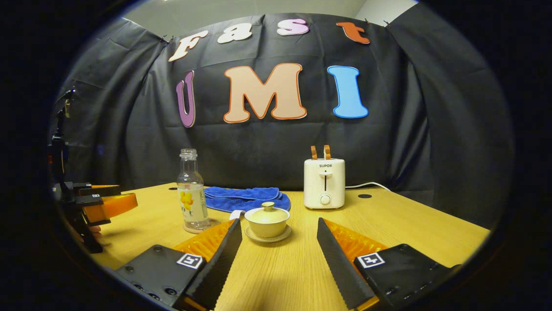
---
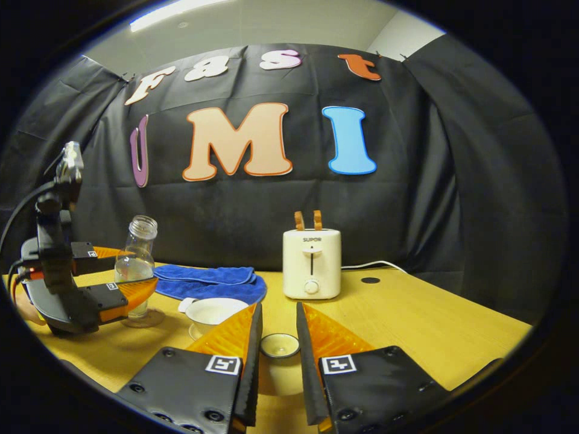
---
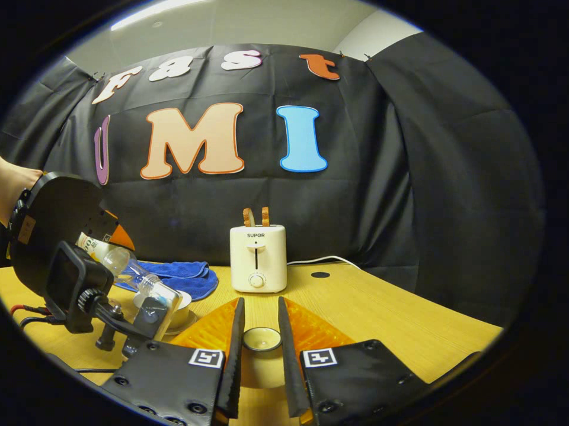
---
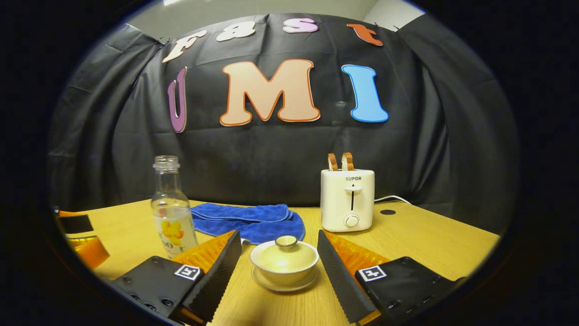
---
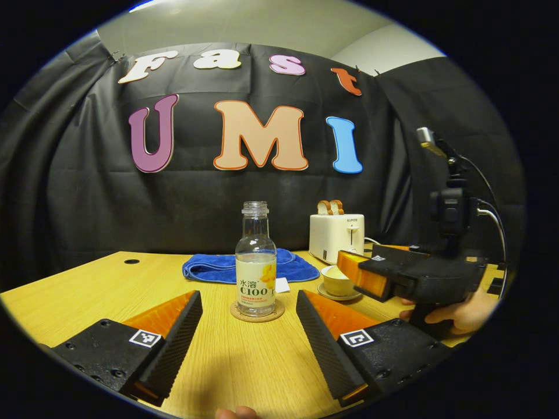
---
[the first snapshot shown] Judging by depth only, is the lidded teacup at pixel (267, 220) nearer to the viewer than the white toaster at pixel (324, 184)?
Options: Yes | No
Yes

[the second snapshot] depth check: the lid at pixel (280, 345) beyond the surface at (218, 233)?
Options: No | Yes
No

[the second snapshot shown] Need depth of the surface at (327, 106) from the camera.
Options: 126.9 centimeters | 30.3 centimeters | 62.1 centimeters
62.1 centimeters

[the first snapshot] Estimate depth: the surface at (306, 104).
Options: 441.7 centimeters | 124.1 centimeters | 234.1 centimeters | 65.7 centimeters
65.7 centimeters

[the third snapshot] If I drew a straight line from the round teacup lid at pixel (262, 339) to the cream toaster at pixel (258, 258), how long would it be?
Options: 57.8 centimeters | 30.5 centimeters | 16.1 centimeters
30.5 centimeters

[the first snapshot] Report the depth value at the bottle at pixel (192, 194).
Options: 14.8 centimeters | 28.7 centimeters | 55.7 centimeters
28.7 centimeters

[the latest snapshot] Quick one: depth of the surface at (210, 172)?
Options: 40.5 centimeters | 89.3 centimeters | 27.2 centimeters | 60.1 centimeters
60.1 centimeters

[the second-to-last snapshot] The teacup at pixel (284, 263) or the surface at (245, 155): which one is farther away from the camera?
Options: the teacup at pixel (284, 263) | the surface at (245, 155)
the surface at (245, 155)

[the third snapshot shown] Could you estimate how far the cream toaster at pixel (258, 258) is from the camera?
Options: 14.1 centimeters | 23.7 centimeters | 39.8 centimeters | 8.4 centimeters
39.8 centimeters

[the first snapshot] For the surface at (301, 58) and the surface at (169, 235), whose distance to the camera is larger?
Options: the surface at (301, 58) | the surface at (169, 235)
the surface at (301, 58)

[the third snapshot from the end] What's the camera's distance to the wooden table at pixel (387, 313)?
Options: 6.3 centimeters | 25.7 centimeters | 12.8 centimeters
25.7 centimeters

